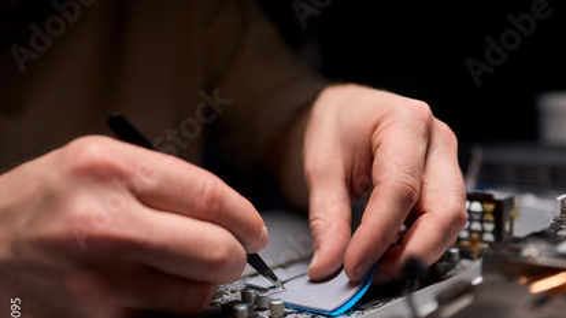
**Question:** From where this photo was taken, how far away is the black stylus?
**Answer:** About 0.403 metres.

